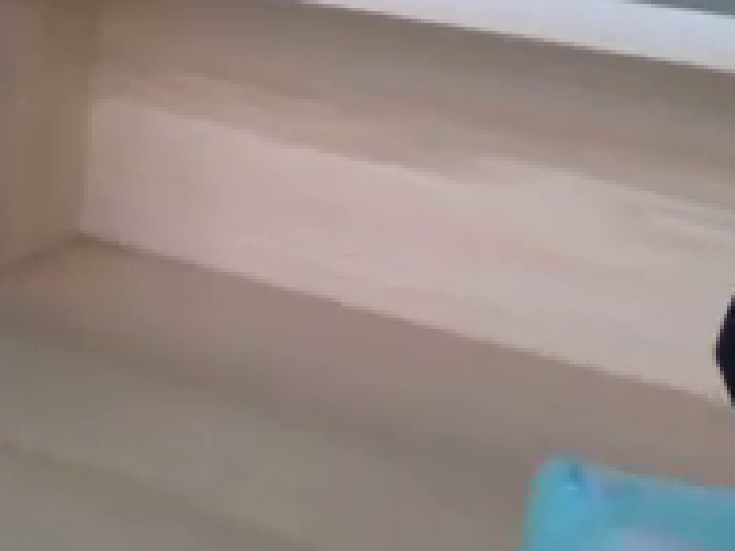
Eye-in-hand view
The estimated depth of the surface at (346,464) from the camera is 0.48 m.
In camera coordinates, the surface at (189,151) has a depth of 0.64 m.
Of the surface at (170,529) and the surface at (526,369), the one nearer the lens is the surface at (170,529).
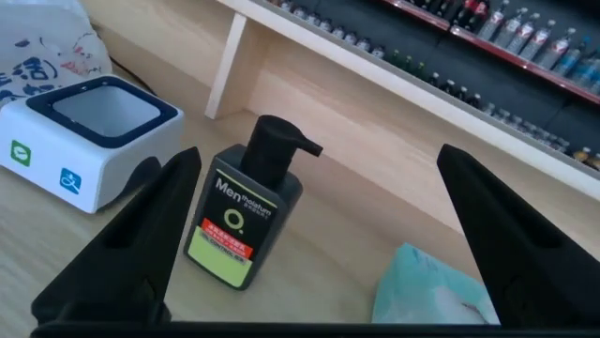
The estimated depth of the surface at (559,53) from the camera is 1.48 m.
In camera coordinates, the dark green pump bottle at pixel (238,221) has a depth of 0.22 m.
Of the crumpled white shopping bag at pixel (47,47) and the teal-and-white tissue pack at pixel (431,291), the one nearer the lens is the teal-and-white tissue pack.
